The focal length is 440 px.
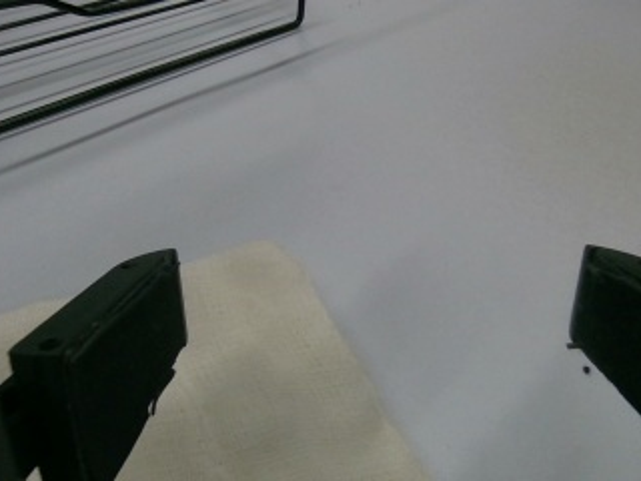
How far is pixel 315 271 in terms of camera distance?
0.555ft

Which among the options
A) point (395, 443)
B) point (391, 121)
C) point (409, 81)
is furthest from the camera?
point (409, 81)

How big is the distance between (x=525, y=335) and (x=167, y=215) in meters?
0.148

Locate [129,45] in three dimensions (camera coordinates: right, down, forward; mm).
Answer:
(-107, -110, 246)

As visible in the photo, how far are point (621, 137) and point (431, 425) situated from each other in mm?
195

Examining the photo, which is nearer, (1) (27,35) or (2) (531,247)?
(2) (531,247)

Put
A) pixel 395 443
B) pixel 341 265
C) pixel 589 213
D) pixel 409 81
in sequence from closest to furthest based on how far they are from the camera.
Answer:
pixel 395 443 → pixel 341 265 → pixel 589 213 → pixel 409 81

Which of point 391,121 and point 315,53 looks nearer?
point 391,121

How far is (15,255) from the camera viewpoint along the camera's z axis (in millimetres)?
165

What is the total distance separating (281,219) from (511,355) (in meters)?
0.103

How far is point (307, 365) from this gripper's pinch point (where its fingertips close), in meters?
0.049

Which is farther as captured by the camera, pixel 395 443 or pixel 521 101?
pixel 521 101

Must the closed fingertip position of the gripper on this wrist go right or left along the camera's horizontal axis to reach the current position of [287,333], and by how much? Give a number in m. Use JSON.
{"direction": "left", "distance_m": 0.024}

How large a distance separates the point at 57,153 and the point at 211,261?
93 millimetres

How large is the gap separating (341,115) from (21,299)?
0.524ft

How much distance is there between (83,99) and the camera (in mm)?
217

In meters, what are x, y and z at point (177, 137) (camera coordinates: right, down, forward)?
(-0.067, -0.049, 0.207)

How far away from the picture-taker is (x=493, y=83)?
0.250 metres

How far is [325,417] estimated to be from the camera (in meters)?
0.134

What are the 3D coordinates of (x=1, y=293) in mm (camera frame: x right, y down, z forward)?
(-113, 19, 155)

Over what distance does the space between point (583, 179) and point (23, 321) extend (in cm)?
24.5

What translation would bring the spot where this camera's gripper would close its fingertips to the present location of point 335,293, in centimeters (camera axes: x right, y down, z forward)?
(-0.7, 1.2, 5.1)

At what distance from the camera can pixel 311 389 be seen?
13.9 cm

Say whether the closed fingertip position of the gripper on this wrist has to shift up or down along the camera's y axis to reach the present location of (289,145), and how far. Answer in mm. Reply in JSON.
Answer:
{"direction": "up", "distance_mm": 53}

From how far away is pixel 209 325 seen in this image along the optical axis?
14.9cm

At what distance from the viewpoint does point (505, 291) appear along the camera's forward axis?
0.555 ft

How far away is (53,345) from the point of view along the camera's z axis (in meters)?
0.062
